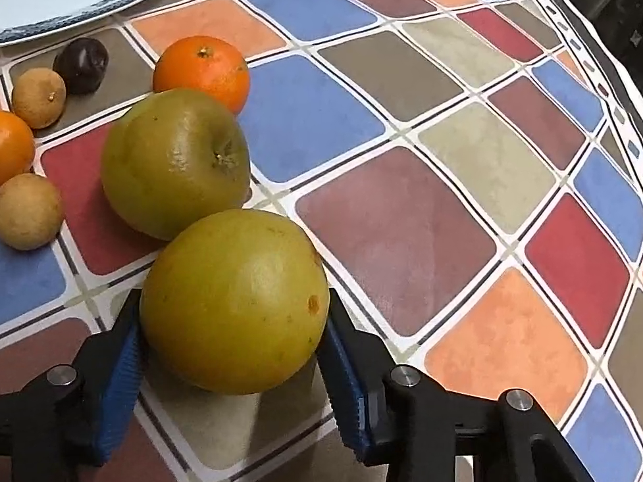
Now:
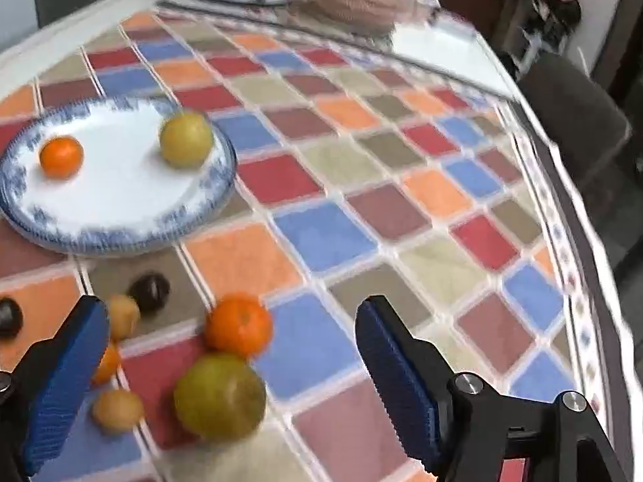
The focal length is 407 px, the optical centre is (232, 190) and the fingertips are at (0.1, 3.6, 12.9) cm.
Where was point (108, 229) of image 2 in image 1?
[36, 23]
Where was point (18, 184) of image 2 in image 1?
out of view
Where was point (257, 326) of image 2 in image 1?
[224, 64]
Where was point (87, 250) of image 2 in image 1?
[7, 40]
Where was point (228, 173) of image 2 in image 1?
out of view
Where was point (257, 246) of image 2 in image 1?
[222, 16]
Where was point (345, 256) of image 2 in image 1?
[336, 25]
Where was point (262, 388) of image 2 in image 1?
[239, 132]
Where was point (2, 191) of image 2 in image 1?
out of view
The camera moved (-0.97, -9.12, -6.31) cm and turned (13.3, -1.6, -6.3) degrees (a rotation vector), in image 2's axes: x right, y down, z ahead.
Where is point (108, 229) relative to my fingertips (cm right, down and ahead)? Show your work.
Match in image 1: (36, 23)
Lens distortion: too large to triangulate
Estimated depth ≈ 29.5 cm
Right of the camera ≈ -9.3 cm
Down from the camera ≈ 3.0 cm
Offset = (right, down, depth) − fingertips = (-9.3, 3.0, 29.5) − (0.1, 3.6, 12.9) = (-9.4, -0.6, 16.6) cm
Would the fingertips close on that exact spot? no
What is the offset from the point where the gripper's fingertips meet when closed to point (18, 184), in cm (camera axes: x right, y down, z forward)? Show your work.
Match in image 1: out of view, so can't triangulate
Estimated depth ≈ 31.4 cm
Right of the camera ≈ -18.3 cm
Down from the camera ≈ -0.5 cm
Offset = (right, down, depth) − fingertips = (-18.3, -0.5, 31.4) − (0.1, 3.6, 12.9) = (-18.4, -4.1, 18.5) cm
Would the fingertips close on that exact spot? no
